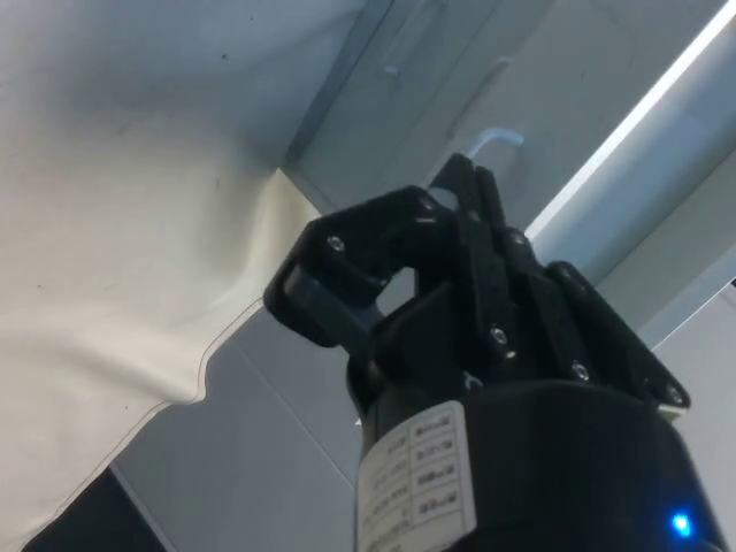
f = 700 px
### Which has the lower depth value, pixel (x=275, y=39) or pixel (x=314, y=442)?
Pixel (x=275, y=39), by the look of it.

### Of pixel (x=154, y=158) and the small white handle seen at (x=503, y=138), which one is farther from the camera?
Pixel (x=154, y=158) is more distant.

